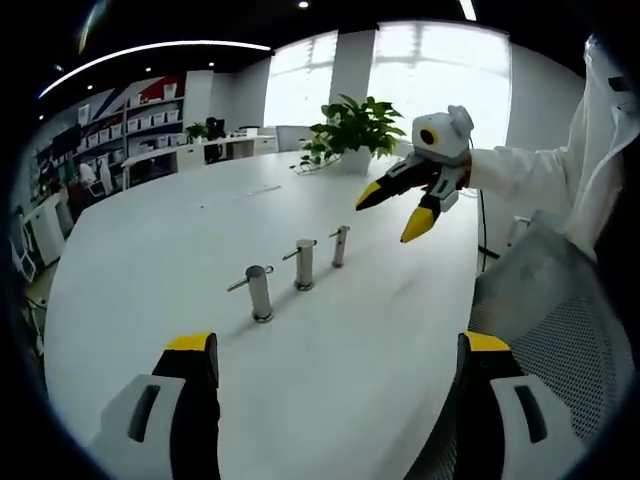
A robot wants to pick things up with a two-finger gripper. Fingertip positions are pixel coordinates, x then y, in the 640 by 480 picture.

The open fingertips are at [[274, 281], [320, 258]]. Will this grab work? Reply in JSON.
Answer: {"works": true}

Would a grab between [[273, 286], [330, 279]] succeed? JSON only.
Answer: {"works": false, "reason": "misses"}

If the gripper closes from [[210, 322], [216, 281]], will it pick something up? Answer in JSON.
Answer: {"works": false, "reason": "misses"}

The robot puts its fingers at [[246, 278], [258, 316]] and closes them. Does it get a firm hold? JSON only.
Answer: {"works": true}

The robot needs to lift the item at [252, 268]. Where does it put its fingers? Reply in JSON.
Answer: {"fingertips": [[215, 311], [281, 284]]}

